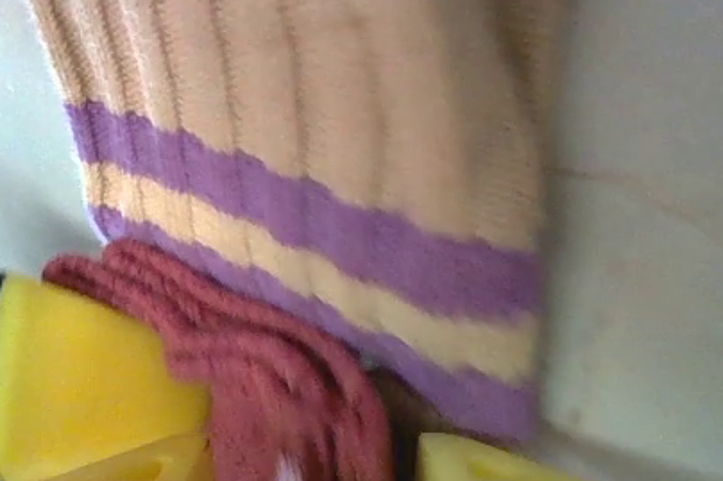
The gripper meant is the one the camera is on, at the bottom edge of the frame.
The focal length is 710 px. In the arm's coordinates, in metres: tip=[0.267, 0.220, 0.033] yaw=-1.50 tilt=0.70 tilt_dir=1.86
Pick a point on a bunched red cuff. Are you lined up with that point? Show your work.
Bunched red cuff: at (283, 415)
Where the gripper would land if it went straight down: (330, 455)
Offset right in the image ≈ -0.009 m
Offset up in the image ≈ 0.001 m
Image right, in the arm's axes = (cos(yaw), sin(yaw)) = (cos(-1.50), sin(-1.50)) = (0.071, -0.997)
Image up, in the arm's axes = (-sin(yaw), cos(yaw)) = (0.997, 0.071)
Move = offset right × image right + offset up × image up = -0.009 × (0.071, -0.997) + 0.001 × (0.997, 0.071) = (0.000, 0.009) m
Target = tip + move = (0.267, 0.220) + (0.000, 0.009) = (0.267, 0.229) m
Length of the move = √(0.000² + 0.009²) = 0.009 m
Lined up (within 0.02 m)? 0.009 < 0.02, so yes
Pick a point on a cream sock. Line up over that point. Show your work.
Cream sock: at (310, 24)
Where the gripper would land if it went straight down: (330, 455)
Offset right in the image ≈ -0.014 m
Offset up in the image ≈ 0.053 m
Image right, in the arm's axes = (cos(yaw), sin(yaw)) = (cos(-1.50), sin(-1.50)) = (0.071, -0.997)
Image up, in the arm's axes = (-sin(yaw), cos(yaw)) = (0.997, 0.071)
Move = offset right × image right + offset up × image up = -0.014 × (0.071, -0.997) + 0.053 × (0.997, 0.071) = (0.052, 0.018) m
Target = tip + move = (0.267, 0.220) + (0.052, 0.018) = (0.319, 0.238) m
Length of the move = √(0.052² + 0.018²) = 0.055 m
Lined up to begin with (within 0.02 m)? 0.055 ≥ 0.02, so no
